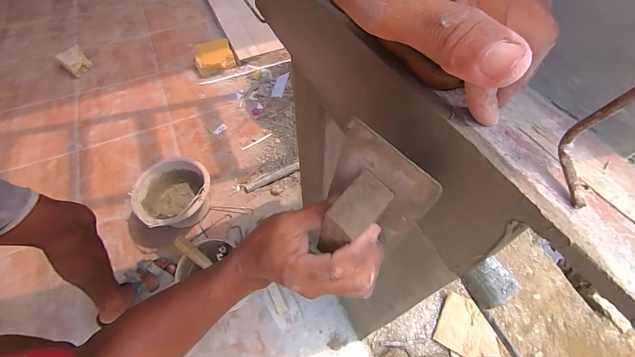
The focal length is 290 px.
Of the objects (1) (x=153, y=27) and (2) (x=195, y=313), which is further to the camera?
(1) (x=153, y=27)

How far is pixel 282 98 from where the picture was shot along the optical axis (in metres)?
1.327

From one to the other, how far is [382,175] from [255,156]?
3.345 ft

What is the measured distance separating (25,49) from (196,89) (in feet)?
3.109

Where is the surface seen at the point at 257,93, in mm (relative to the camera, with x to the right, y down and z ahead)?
(-283, -402, 1357)

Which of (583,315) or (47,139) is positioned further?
(47,139)

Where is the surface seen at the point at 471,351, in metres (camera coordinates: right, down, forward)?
(0.450, 0.507, 0.843)

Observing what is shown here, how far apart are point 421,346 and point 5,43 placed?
234.3 cm

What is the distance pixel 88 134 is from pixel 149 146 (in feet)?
0.877

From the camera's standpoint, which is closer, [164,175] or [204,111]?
[164,175]

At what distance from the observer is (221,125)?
49.63 inches

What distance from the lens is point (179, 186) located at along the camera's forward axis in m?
1.049

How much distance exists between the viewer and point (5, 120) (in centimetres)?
122.1

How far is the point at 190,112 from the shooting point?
4.257 feet

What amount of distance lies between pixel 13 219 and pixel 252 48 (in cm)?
122.3

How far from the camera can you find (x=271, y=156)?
1.173 meters

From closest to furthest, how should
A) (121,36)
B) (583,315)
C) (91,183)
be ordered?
1. (583,315)
2. (91,183)
3. (121,36)

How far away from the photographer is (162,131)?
4.026 feet

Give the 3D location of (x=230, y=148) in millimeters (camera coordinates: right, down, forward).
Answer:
(-362, -124, 1202)

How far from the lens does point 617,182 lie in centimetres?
15.7

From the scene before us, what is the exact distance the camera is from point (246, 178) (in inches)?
44.16

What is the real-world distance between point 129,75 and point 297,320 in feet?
4.650

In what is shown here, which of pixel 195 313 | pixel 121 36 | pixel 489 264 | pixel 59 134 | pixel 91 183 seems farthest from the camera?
pixel 121 36
